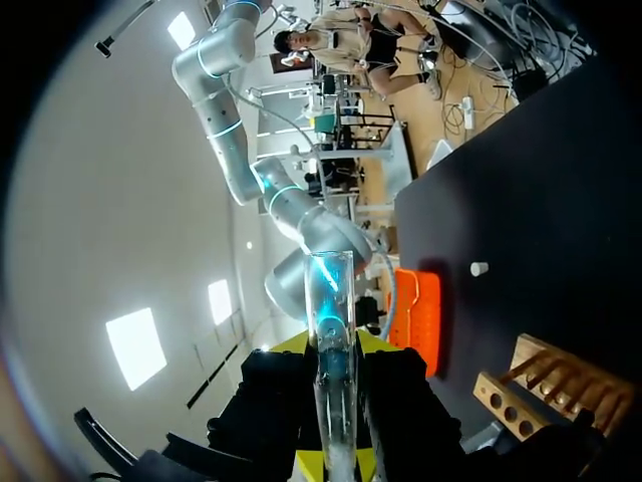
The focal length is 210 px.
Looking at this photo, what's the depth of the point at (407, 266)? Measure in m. 0.63 metres
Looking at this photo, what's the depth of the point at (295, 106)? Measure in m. 4.93 metres
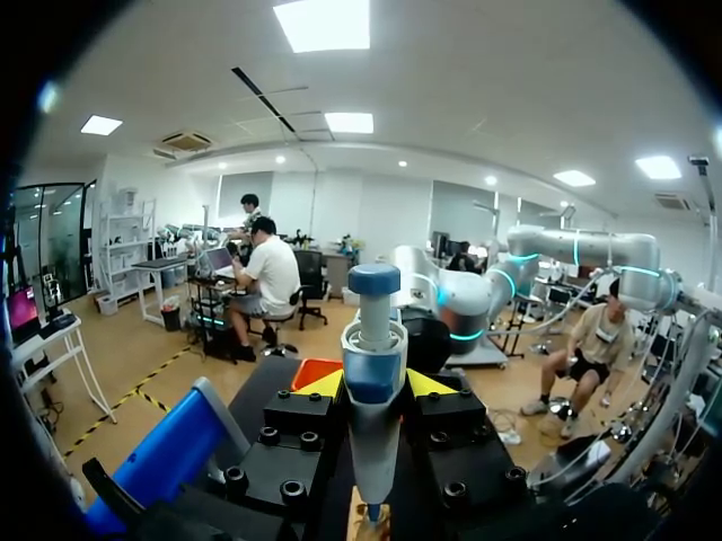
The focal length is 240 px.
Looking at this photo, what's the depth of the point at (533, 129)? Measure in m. 1.86 metres
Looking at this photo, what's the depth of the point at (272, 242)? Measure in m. 1.79 metres
